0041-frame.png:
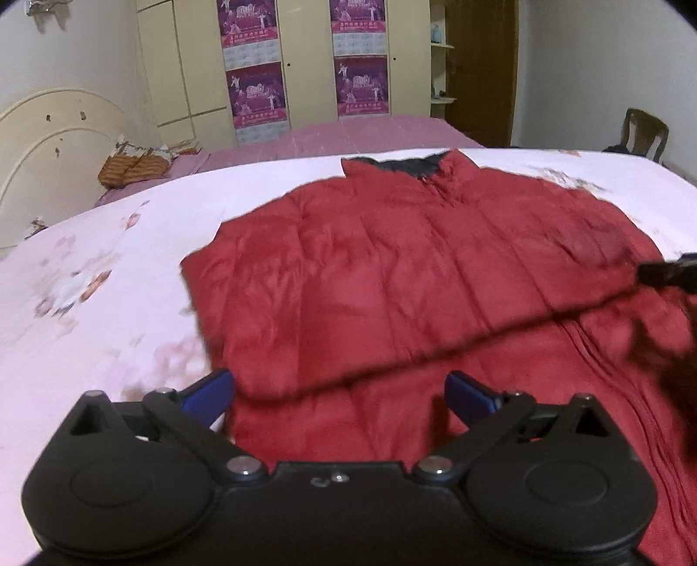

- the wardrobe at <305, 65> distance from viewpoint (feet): 6.0
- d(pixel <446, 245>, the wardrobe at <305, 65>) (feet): 7.2
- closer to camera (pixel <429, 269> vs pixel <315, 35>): pixel <429, 269>
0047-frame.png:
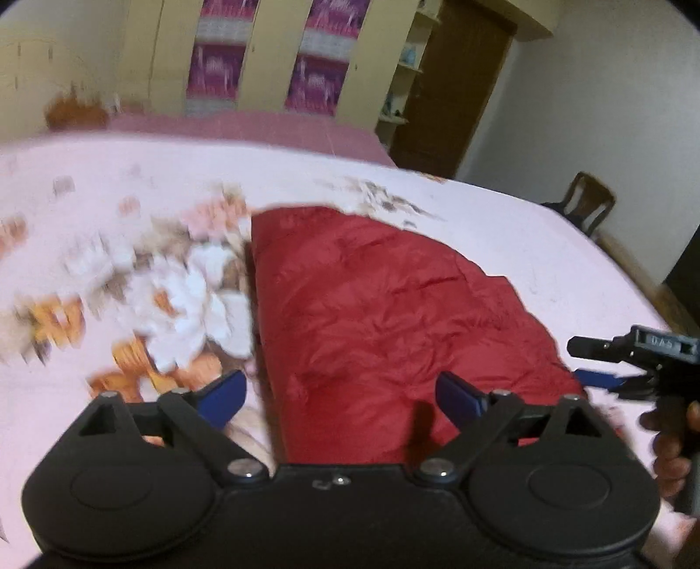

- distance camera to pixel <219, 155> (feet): 1.5
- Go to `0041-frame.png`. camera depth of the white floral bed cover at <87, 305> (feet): 0.9
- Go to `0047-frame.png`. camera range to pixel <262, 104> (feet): 6.6
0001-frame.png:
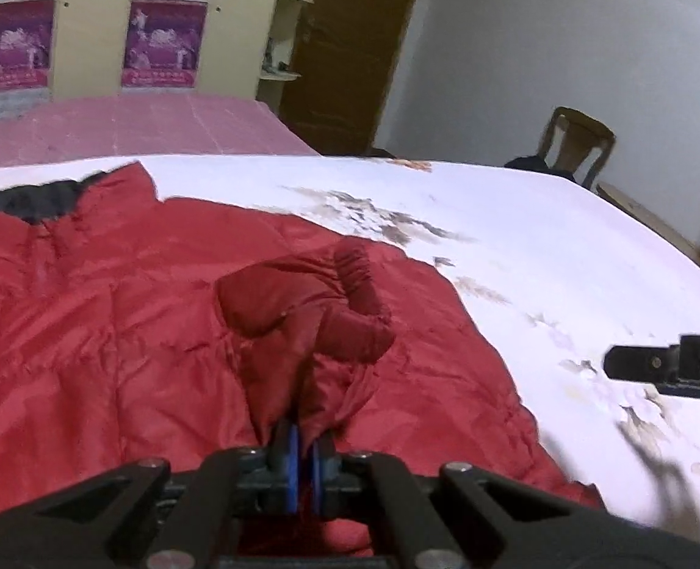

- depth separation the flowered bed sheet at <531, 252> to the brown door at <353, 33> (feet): 6.7
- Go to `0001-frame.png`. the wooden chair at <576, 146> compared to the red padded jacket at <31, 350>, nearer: red padded jacket
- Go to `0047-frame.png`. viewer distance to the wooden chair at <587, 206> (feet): 5.4
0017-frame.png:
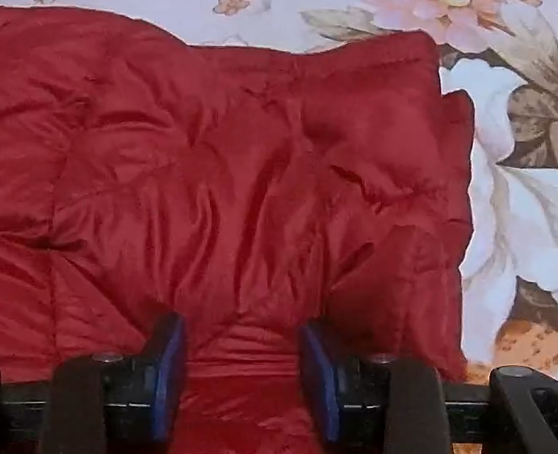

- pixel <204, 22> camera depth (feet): 1.0
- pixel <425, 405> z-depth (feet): 0.3
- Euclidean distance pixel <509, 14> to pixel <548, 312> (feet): 0.6
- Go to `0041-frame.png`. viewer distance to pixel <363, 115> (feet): 6.9
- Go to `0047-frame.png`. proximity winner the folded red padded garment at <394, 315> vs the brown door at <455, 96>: folded red padded garment
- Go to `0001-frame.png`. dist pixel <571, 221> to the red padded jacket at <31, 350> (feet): 2.4
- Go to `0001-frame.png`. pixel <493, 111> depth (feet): 7.6
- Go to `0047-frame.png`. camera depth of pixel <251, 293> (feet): 0.9
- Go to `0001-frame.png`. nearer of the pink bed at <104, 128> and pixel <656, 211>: pink bed at <104, 128>
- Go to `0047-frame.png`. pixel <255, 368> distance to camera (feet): 0.7
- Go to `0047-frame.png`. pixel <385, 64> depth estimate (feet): 6.3
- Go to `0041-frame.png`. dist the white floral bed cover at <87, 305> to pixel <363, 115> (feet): 7.5
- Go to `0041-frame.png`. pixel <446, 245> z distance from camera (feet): 0.9
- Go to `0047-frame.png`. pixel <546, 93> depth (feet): 6.0
